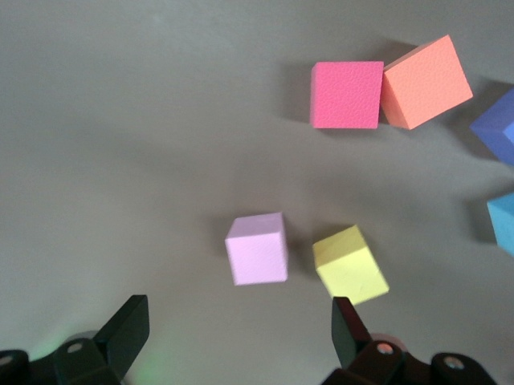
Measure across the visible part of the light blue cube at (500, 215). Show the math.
Real size ~ 6.0 cm
Opposite edges: (500, 197), (500, 246)
Apparent size = 246 - 197 = 49 px
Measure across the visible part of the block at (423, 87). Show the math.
Real size ~ 6.2 cm
Opposite edges: (407, 55), (437, 115)
Apparent size = sqrt((437 - 407)**2 + (115 - 55)**2) = 67 px
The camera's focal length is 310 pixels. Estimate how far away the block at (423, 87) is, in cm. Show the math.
Depth = focal length * real size / apparent size = 310 * 6.2 / 67 = 28.7 cm
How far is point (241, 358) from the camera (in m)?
0.473
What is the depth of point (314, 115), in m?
0.303
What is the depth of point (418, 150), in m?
0.358
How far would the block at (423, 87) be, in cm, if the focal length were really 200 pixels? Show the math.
Depth = focal length * real size / apparent size = 200 * 6.2 / 67 = 18.5 cm
